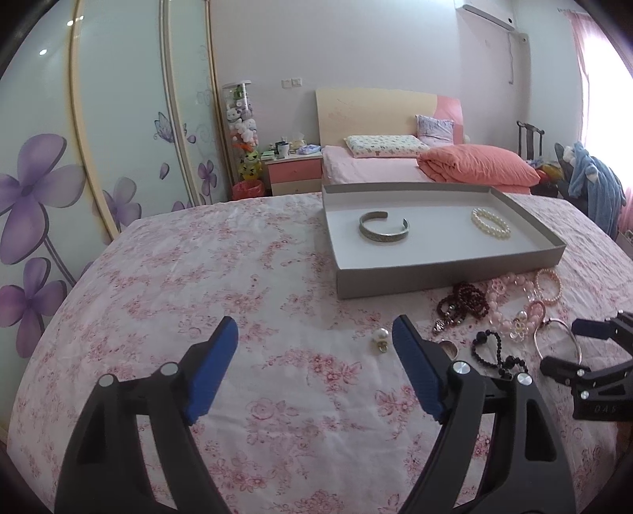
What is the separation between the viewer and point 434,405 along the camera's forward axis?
6.2 cm

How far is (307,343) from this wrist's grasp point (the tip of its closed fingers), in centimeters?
6.0

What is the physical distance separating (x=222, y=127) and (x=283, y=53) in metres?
0.88

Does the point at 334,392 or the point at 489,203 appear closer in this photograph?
the point at 334,392

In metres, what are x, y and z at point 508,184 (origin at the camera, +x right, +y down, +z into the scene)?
(1.098, -0.419, 1.008)

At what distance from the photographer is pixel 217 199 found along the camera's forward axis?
5.962ft

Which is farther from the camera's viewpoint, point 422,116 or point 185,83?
point 422,116

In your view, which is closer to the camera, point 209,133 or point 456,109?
point 209,133

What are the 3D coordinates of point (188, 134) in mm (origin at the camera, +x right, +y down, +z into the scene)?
(-830, -807, 1280)

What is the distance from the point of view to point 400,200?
36.7cm

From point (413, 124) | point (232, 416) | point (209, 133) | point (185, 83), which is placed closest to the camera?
point (232, 416)

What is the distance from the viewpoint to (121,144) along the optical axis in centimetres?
70.0

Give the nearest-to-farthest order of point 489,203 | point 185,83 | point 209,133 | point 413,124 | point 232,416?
1. point 232,416
2. point 489,203
3. point 185,83
4. point 209,133
5. point 413,124

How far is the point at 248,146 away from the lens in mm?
1870

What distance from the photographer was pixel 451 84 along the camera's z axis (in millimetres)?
1694

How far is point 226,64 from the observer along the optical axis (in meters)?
1.54

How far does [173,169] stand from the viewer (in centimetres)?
116.9

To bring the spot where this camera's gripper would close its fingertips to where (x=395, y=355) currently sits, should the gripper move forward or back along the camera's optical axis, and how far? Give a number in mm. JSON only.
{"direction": "forward", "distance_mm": 34}

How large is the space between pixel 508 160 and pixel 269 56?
2017mm

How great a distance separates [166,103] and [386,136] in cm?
173.9

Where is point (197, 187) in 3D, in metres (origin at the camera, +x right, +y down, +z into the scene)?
(-0.796, -0.479, 1.454)

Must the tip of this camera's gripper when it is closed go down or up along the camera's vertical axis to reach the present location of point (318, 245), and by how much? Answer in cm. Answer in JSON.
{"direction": "up", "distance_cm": 5.0}

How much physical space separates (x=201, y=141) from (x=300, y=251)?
170.0 centimetres

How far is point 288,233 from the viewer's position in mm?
319

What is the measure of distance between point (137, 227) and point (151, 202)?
29.52 inches

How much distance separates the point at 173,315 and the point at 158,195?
1.12 metres

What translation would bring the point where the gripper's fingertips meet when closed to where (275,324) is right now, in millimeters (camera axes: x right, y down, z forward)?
(-33, 21, 68)
